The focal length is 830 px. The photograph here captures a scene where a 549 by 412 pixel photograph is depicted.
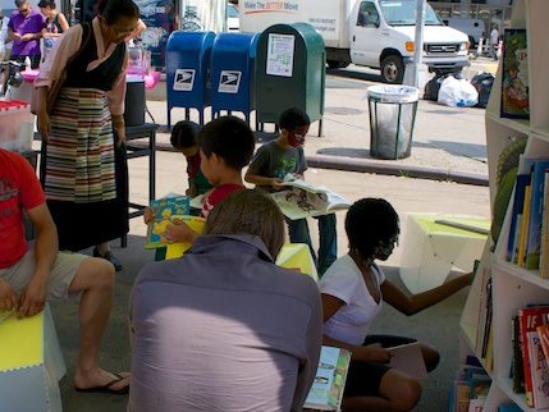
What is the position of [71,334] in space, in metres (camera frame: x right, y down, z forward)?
(-1.18, 0.75, 4.75)

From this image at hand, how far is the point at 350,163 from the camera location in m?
9.72

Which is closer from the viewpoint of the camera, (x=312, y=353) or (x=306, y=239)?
(x=312, y=353)

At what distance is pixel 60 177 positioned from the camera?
523 cm

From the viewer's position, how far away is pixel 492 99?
11.9 ft

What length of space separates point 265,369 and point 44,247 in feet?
6.63

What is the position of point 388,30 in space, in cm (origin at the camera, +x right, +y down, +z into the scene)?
(251, -389, 1847)

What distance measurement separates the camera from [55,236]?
3948 millimetres

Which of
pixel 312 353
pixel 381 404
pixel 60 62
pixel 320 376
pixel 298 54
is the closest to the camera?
pixel 312 353

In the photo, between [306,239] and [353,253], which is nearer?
[353,253]

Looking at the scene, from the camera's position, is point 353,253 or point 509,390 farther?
point 353,253

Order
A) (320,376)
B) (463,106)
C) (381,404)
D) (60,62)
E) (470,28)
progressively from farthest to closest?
1. (470,28)
2. (463,106)
3. (60,62)
4. (381,404)
5. (320,376)

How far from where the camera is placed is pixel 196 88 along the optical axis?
10.7 meters

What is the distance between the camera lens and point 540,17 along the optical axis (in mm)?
2844

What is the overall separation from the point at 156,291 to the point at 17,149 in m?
3.81

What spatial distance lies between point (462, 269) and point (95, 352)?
252 centimetres

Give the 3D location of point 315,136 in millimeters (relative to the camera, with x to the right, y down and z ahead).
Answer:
(562, -958, 11421)

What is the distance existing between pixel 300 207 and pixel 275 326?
9.00ft

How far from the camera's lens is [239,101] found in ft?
34.3

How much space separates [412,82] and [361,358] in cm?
1350

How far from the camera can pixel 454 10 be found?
32681 mm

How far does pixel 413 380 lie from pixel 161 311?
64.1 inches

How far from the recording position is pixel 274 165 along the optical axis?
522cm
